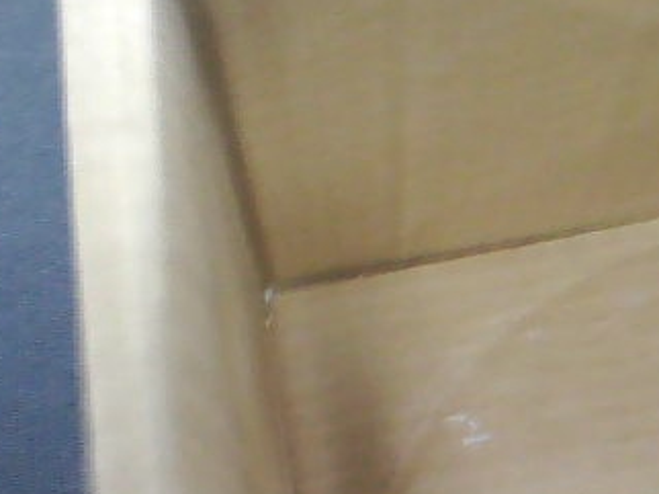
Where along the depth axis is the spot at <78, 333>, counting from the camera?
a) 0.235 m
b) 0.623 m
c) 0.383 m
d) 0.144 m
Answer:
c
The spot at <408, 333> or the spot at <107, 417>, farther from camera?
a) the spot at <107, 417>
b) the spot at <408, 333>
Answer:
b
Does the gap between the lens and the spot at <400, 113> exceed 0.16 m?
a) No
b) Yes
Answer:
b
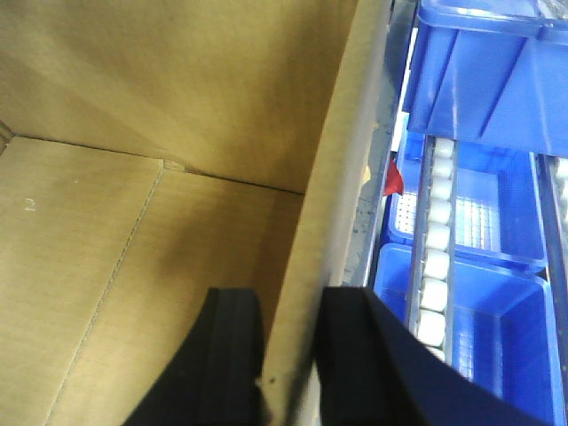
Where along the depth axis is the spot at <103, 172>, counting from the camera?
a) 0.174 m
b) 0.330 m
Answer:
b
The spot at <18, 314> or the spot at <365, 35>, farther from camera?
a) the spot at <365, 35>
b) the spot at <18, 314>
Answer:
b
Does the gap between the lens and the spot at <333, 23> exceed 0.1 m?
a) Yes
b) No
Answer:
a
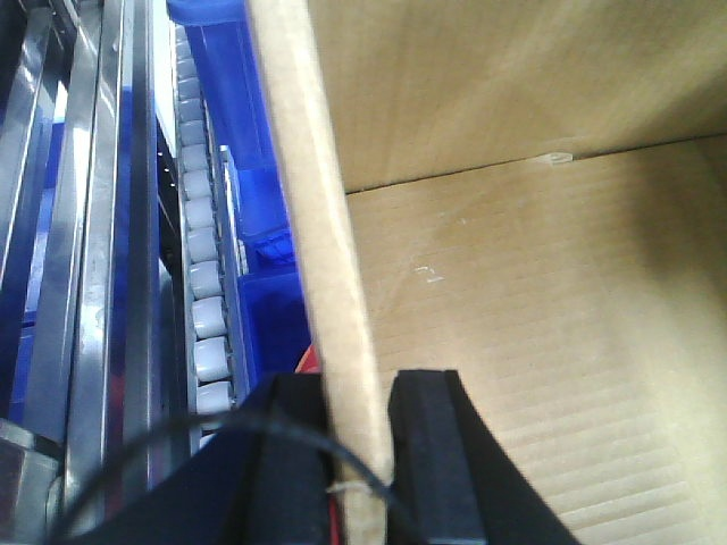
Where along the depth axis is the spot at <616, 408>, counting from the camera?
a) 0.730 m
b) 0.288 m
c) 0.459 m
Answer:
b
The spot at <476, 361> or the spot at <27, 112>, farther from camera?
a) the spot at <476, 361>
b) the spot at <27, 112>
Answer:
b
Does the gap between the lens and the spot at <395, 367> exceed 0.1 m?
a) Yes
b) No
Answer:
a
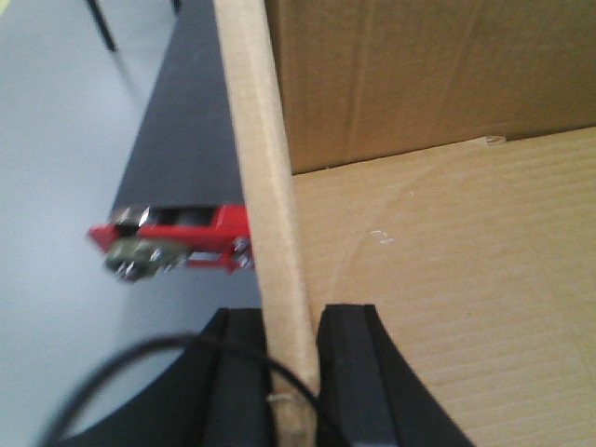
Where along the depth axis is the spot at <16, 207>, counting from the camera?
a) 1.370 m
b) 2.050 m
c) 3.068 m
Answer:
a
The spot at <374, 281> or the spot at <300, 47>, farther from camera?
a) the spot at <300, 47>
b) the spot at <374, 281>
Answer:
b
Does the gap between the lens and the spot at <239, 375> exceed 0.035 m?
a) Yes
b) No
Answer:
a
